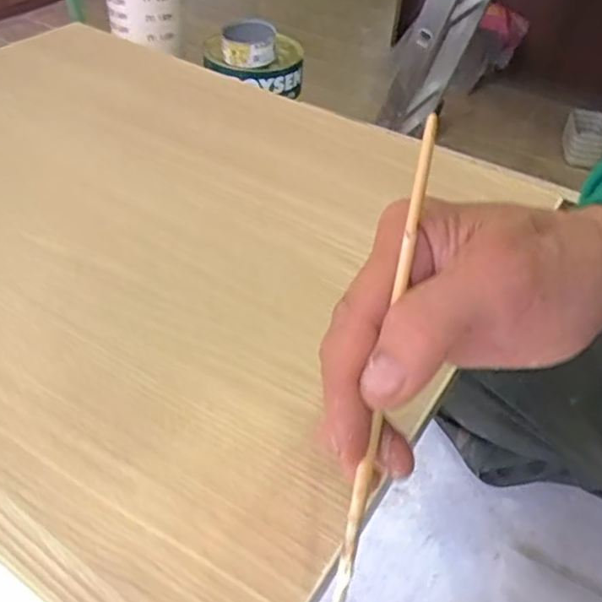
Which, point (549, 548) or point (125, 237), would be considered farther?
point (549, 548)

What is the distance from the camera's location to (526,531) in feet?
2.108

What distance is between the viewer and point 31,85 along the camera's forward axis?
19.75 inches

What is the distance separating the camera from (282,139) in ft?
1.603

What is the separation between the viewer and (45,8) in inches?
96.26

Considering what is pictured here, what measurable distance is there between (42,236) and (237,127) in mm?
185

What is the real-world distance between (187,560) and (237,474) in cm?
4.2

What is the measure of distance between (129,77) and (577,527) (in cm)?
60.8

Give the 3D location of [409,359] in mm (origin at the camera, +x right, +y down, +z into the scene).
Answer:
(33, 18, 191)

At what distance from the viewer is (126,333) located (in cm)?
33.6

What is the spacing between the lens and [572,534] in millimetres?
640

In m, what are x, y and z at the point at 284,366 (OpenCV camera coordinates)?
(-0.008, 0.033, 0.321)

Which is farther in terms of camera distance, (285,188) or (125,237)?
(285,188)

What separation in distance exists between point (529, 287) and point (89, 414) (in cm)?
20.6

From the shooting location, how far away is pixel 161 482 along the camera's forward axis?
0.271m

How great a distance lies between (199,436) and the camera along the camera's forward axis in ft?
0.949

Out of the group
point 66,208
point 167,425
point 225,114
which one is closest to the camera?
point 167,425

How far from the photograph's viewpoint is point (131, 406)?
0.300m

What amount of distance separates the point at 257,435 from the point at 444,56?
1.585 metres

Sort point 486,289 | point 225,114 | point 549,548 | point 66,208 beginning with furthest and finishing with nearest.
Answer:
point 549,548, point 225,114, point 66,208, point 486,289

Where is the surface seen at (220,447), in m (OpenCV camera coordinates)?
(-0.036, 0.065, 0.284)

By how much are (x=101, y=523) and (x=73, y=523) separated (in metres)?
0.011

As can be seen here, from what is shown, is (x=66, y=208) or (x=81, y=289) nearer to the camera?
(x=81, y=289)
